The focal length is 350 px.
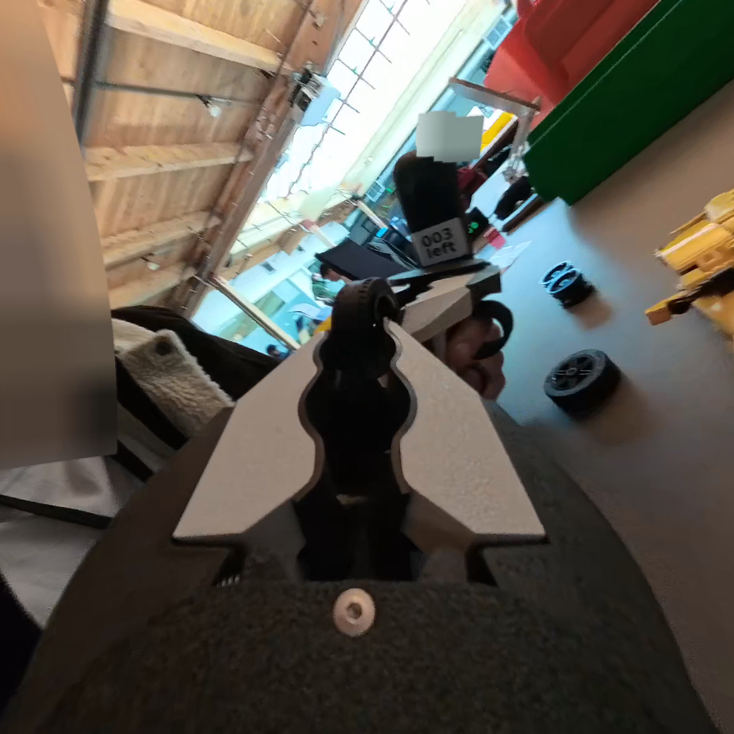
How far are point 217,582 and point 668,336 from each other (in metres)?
0.263

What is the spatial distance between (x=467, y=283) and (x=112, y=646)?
0.626ft

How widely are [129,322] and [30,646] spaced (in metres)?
0.266

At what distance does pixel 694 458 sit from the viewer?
156 mm

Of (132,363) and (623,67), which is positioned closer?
(132,363)

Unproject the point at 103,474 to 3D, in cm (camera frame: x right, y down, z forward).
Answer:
(-21.8, 8.9, 28.7)

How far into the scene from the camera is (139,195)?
4.241m

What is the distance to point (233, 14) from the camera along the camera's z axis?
11.453 feet

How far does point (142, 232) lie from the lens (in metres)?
4.704

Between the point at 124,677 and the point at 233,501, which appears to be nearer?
the point at 124,677

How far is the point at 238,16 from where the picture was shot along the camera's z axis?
3546mm

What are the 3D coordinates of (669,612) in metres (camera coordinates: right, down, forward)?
(0.106, 0.087, 0.126)

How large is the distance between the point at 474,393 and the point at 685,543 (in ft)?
0.381

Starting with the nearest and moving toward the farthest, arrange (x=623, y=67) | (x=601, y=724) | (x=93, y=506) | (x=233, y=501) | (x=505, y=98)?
(x=601, y=724) → (x=233, y=501) → (x=93, y=506) → (x=623, y=67) → (x=505, y=98)

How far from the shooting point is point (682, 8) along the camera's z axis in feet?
1.212

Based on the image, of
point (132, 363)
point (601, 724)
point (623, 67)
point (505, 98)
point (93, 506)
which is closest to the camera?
point (601, 724)

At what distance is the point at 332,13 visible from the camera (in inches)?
164.65

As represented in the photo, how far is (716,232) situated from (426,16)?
266.95 inches

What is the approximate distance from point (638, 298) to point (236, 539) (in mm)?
306

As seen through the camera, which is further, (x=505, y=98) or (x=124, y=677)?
(x=505, y=98)

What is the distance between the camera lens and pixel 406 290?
0.226m

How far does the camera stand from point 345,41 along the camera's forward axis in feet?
14.129

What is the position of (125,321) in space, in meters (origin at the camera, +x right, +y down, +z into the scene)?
(-0.250, -0.047, 0.360)
